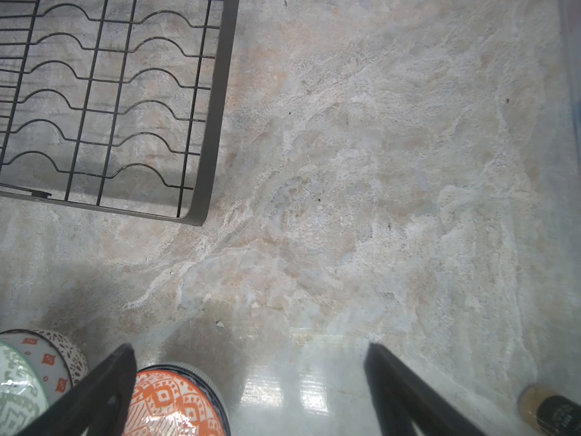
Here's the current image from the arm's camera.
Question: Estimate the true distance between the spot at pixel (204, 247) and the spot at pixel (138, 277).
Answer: Roughly 8.1 centimeters.

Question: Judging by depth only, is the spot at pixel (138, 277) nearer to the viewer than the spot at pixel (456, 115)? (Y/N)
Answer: Y

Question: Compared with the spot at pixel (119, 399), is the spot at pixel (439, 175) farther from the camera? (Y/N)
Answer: Y

